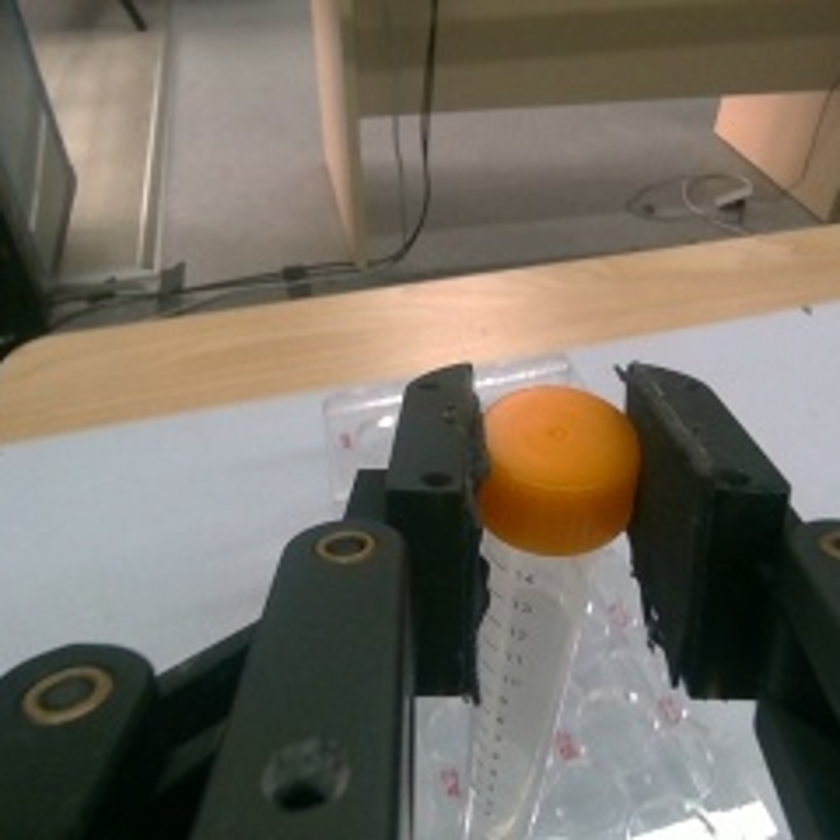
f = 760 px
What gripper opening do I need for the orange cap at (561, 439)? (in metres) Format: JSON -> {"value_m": 0.018}
